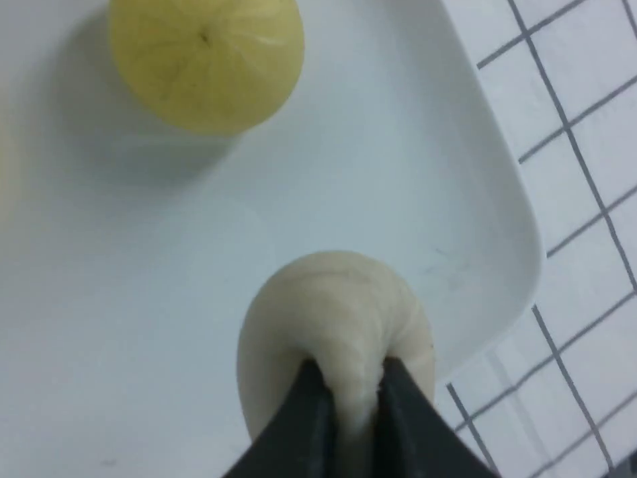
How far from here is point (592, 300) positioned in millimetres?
264

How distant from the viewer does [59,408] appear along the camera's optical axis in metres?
0.196

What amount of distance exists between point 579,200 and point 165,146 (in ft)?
0.562

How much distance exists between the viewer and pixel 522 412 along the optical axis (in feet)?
0.845

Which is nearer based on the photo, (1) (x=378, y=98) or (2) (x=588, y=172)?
(1) (x=378, y=98)

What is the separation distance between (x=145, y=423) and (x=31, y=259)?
6.6 cm

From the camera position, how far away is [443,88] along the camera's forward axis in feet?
0.716

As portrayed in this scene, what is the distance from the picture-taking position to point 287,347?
4.45 inches

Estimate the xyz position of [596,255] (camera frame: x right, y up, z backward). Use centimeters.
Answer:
(12.0, -0.7, -26.3)

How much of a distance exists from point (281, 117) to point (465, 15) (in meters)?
0.086

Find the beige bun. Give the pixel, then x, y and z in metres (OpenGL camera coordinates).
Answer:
[334, 311], at (0.003, -0.013, -0.104)

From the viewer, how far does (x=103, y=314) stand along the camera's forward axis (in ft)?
0.648

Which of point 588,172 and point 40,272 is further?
point 588,172

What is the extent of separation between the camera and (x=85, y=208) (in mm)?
193

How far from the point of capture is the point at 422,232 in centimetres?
22.9

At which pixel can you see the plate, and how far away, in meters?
(428, 164), 0.225 meters

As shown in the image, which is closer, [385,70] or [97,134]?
[97,134]

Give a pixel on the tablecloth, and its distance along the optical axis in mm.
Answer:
(629, 164), 264 mm

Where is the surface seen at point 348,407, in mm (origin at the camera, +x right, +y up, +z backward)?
(5, -27, -96)

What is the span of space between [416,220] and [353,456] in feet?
0.463
